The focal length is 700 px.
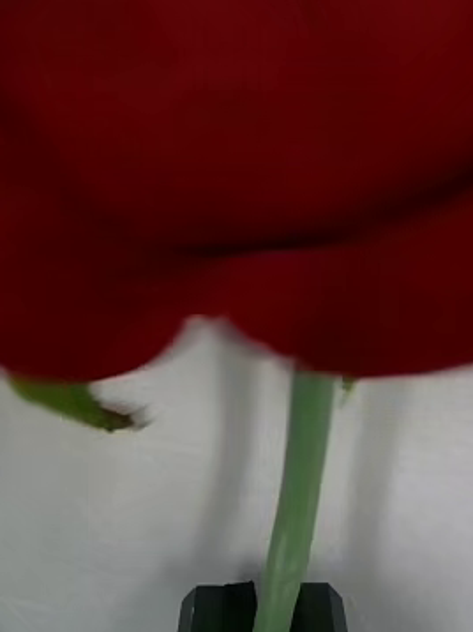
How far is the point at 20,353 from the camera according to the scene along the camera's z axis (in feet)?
0.317

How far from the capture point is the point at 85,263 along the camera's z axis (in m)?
0.094

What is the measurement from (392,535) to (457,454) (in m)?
0.016

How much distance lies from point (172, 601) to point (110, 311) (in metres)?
0.049

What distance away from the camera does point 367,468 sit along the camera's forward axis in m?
0.105

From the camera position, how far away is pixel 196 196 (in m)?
0.090

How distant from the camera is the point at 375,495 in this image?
10.5 centimetres

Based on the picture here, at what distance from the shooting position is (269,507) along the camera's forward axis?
0.107 m

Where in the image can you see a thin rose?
[274, 11]

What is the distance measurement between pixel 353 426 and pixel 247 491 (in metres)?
0.019

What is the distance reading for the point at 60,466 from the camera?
10.9 centimetres

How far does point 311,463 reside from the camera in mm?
100

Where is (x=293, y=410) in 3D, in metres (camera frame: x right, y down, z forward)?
(0.008, 0.013, 0.101)

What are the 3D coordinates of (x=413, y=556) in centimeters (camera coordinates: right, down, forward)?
(2.7, 3.6, 10.7)
